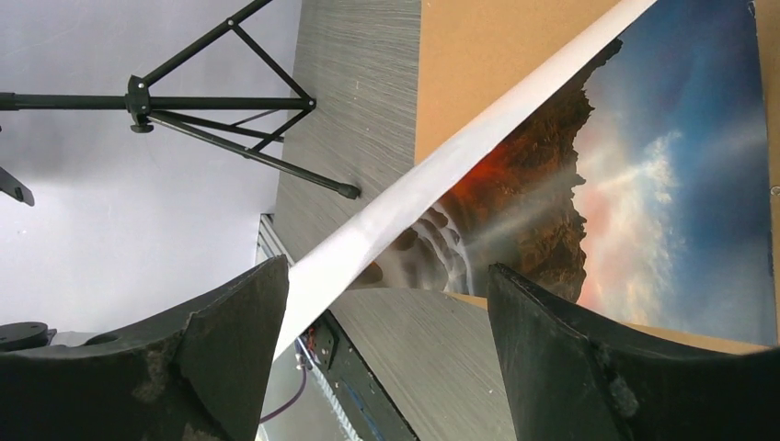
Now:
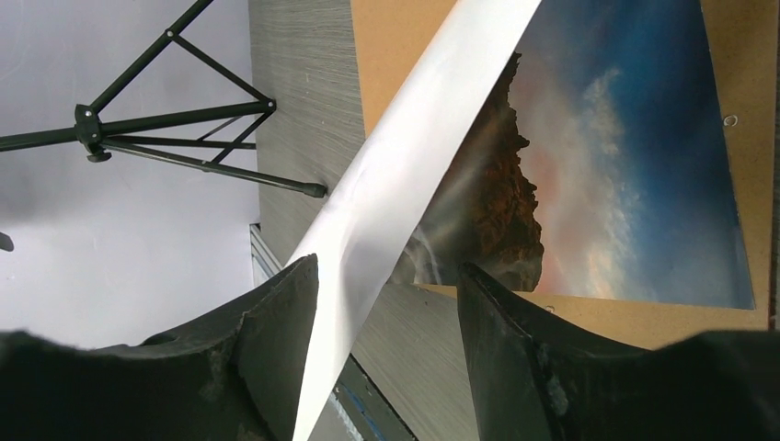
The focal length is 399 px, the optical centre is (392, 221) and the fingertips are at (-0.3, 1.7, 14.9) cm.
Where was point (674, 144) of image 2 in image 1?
[723, 202]
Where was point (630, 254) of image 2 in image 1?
[669, 289]
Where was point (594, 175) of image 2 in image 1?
[645, 218]
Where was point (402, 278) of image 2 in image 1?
[432, 285]
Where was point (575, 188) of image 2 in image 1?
[624, 226]
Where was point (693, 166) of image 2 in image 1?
[737, 222]
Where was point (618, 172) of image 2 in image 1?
[668, 218]
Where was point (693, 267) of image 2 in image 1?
[727, 307]
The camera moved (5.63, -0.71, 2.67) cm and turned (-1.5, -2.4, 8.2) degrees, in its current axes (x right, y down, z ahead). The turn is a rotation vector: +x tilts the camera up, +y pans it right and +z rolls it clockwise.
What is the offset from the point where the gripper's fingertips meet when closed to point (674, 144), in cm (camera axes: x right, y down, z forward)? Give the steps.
In image 1: (723, 202)
Lens distortion: small
With the camera's turn undone = (723, 202) rotated by (1.5, 2.4, -8.2) degrees = (746, 140)
Disparity in x = 746 − 674 = 72 px
Pixels from centre = 746 − 392 = 354 px
Depth = (focal length × move right − pixels from centre × move ahead) / disparity = (399 × 5.63 − 354 × 2.67) / 72 = (2246.37 − 945.18) / 72 = 1301.19 / 72 = 18.1 cm
Right of the camera ≈ 13.0 cm
Down from the camera ≈ -3.6 cm
Offset = (right, down, depth) − fingertips = (13.0, -3.6, 18.1) − (-0.3, 1.7, 14.9) = (13.3, -5.3, 3.2) cm
Between the fingers? no
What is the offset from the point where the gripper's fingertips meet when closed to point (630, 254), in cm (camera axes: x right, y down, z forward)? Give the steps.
In image 1: (669, 289)
Lens distortion: small
With the camera's turn undone = (669, 289) rotated by (1.5, 2.4, -8.2) degrees = (700, 238)
Disparity in x = 700 − 630 = 70 px
Pixels from centre = 700 − 392 = 308 px
Depth = (focal length × move right − pixels from centre × move ahead) / disparity = (399 × 5.63 − 308 × 2.67) / 70 = (2246.37 − 822.36) / 70 = 1424.01 / 70 = 20.3 cm
Right of the camera = (x − centre x) × depth / focal length = (630 − 392) × 20.3 / 399 = 12.1 cm
Down from the camera = (y − centre y) × depth / focal length = (254 − 221) × 20.3 / 399 = 1.7 cm
Offset = (right, down, depth) − fingertips = (12.1, 1.7, 20.3) − (-0.3, 1.7, 14.9) = (12.4, 0.0, 5.4) cm
Between the fingers? no
